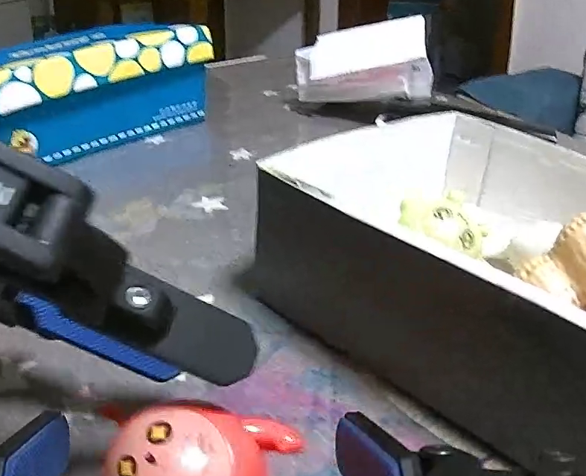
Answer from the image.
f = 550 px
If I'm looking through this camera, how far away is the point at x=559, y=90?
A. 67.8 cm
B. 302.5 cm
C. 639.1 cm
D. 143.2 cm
D.
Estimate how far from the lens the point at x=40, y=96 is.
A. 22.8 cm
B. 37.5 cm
B.
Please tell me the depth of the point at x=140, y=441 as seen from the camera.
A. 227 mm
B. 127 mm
B.
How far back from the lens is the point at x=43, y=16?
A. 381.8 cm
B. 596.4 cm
A.
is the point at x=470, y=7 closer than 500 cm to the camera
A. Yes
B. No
A.
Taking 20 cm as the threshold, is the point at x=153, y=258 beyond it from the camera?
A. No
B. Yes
B.
